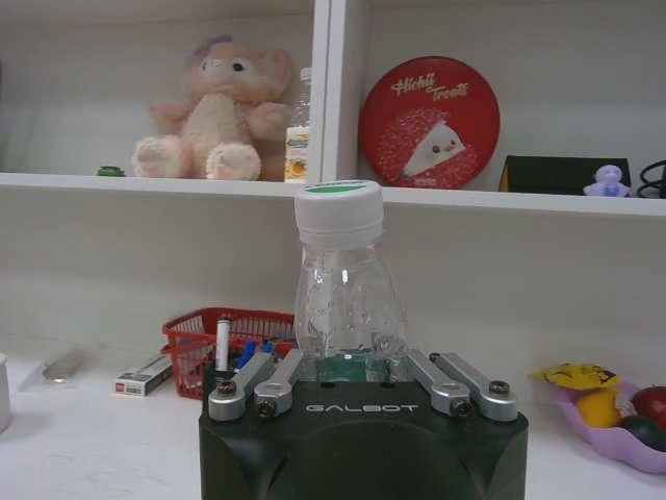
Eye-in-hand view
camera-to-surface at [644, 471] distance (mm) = 527
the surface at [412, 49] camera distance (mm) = 707
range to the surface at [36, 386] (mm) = 676
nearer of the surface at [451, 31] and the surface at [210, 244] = surface at [451, 31]
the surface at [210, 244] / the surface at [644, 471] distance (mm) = 770
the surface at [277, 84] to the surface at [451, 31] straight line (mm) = 312
